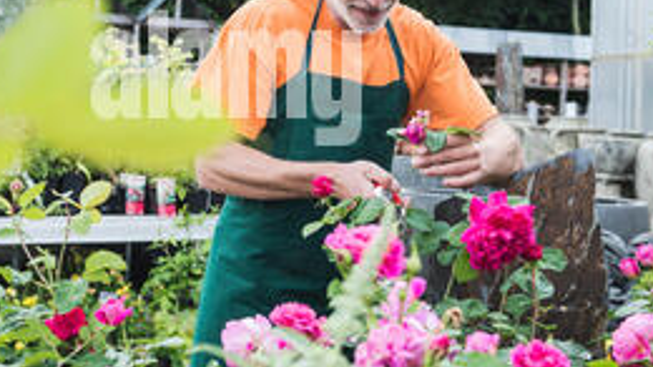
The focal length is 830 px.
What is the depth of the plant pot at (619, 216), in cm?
364.8
